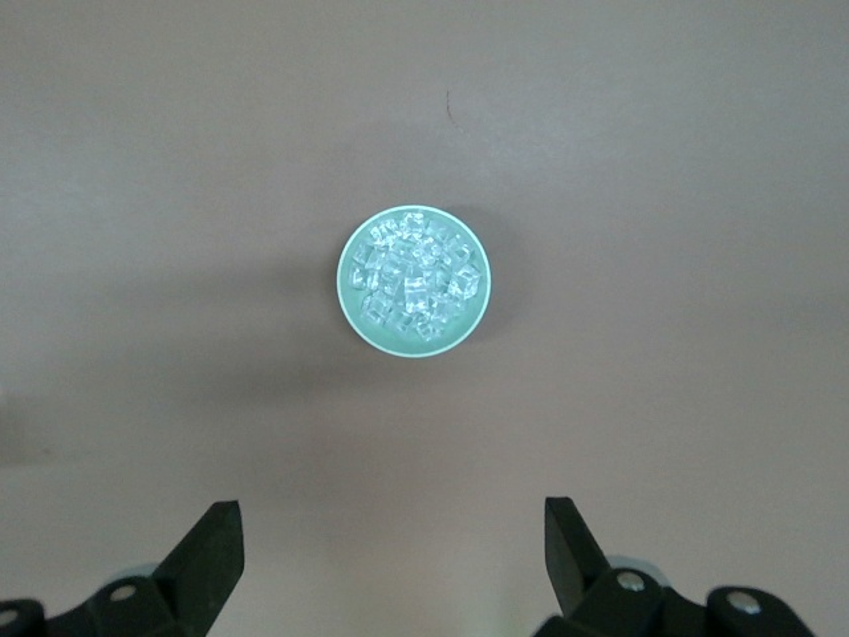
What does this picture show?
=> A round, pale green container filled with clear, cube-like pieces sits on a plain greyish surface, with two black gripper fingers at the bottom of the view.
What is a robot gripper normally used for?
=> It is used to grasp and move objects.
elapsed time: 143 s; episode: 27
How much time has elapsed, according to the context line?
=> 143 seconds
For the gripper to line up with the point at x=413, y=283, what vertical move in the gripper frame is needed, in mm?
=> 58 mm up
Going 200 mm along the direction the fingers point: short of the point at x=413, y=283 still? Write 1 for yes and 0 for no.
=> 1
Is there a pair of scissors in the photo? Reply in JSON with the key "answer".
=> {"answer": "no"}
